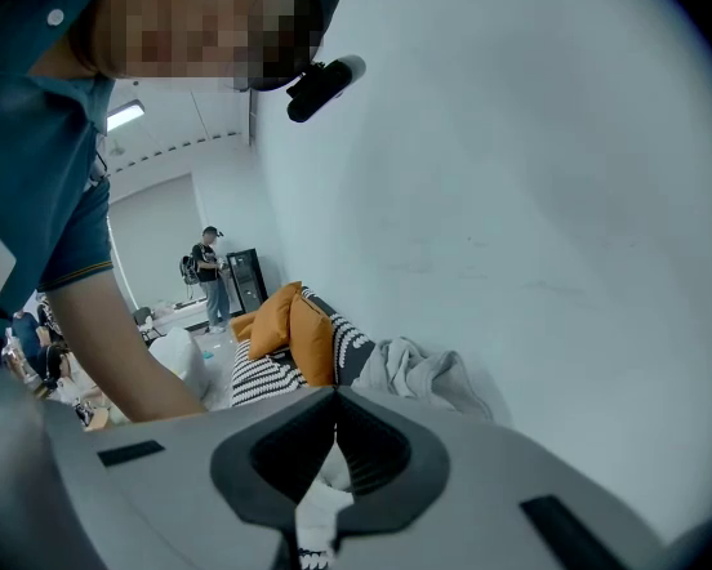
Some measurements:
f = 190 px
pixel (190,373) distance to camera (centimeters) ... 111
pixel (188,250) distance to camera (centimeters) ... 245
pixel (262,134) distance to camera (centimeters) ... 169
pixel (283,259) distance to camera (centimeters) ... 255
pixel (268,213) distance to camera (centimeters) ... 277
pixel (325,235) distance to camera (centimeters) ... 89
